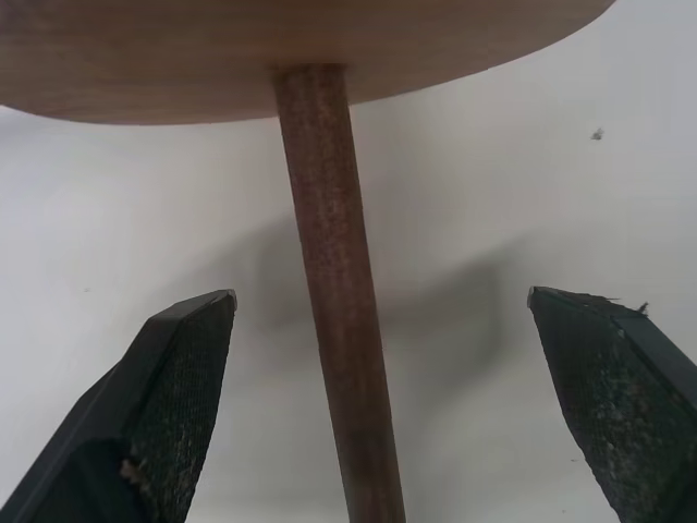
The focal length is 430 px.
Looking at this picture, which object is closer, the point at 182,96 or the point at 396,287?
the point at 182,96

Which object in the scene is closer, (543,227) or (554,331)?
(554,331)

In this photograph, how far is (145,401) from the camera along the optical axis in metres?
0.061

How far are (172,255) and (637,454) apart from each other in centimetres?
11.5

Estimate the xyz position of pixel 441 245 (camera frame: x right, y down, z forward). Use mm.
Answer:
(27, -5, 123)

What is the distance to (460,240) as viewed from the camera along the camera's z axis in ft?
0.405

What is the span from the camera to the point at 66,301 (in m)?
0.125

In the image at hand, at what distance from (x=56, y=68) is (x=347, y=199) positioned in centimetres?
4.9

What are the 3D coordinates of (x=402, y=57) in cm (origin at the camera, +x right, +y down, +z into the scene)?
(1.0, -3.7, 7.7)

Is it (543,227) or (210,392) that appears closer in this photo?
(210,392)

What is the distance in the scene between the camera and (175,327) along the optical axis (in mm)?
74

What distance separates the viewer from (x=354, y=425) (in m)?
0.087

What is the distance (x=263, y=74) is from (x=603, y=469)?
9.2 cm

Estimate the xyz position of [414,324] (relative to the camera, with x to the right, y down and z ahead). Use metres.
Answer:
(0.019, 0.017, 0.122)

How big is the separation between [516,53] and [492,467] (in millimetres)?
99

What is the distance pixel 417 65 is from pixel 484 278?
0.064 meters

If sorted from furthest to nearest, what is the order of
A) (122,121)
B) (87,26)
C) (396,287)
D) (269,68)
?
(396,287) → (122,121) → (269,68) → (87,26)

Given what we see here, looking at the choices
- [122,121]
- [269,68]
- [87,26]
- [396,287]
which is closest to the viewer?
[87,26]

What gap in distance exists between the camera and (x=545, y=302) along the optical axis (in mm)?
96

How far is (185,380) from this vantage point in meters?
0.073

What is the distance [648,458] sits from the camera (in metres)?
0.064

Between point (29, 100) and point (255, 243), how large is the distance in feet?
0.191

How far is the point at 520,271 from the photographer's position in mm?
124
